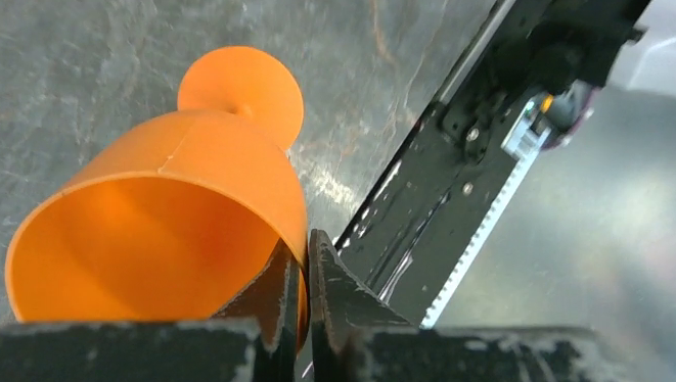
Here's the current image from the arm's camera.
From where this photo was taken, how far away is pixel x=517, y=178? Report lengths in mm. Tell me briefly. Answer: About 481 mm.
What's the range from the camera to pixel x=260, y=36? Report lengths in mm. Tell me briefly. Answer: Somewhere near 389 mm.
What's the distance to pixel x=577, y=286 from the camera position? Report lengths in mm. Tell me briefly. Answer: 510 mm, roughly.
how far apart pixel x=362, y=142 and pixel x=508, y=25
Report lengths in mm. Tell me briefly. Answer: Estimated: 208 mm.
